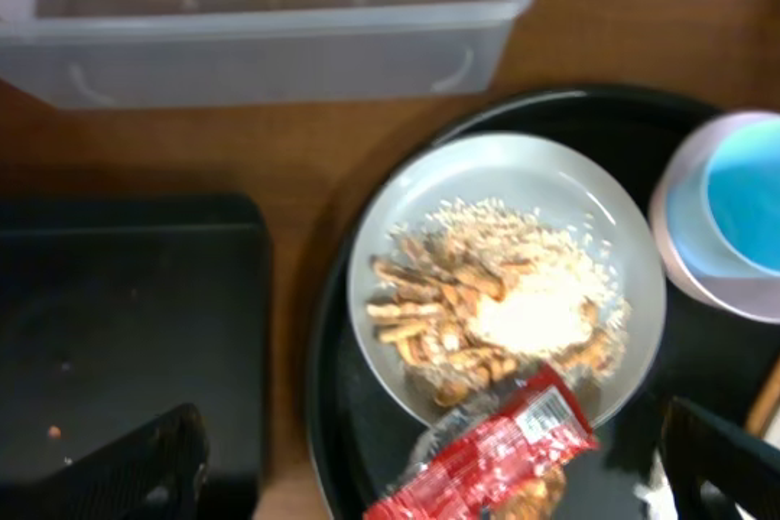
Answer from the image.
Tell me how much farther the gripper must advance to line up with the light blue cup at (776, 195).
approximately 18.0 cm

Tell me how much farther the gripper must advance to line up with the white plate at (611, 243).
approximately 20.3 cm

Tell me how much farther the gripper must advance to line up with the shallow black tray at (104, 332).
approximately 16.6 cm

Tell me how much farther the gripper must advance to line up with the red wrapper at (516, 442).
approximately 10.3 cm

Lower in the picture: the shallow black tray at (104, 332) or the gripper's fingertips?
the gripper's fingertips

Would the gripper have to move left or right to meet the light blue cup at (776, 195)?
right

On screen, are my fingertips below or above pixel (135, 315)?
below

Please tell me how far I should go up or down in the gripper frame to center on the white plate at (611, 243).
4.9 cm down

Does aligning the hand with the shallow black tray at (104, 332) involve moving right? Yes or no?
no

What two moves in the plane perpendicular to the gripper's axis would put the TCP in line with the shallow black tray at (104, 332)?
20.4 cm to the left; 9.4 cm down

